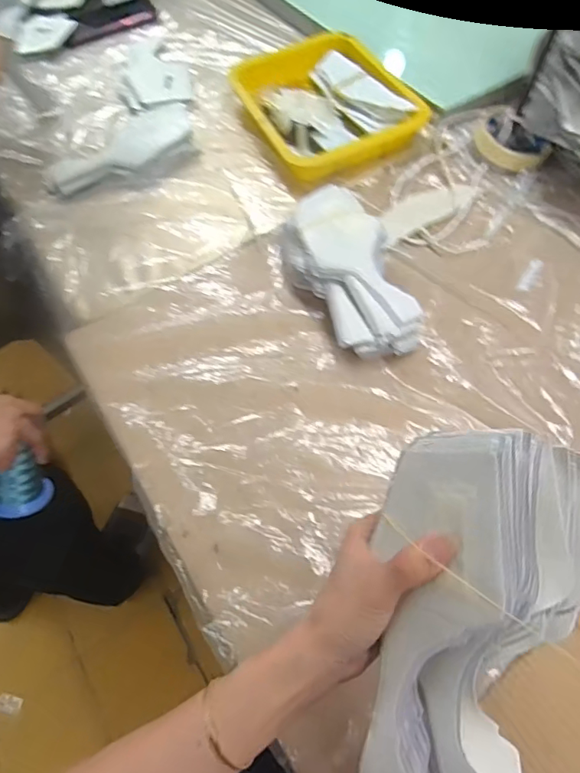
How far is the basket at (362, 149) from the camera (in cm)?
69.5
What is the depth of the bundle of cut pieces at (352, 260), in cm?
54.9
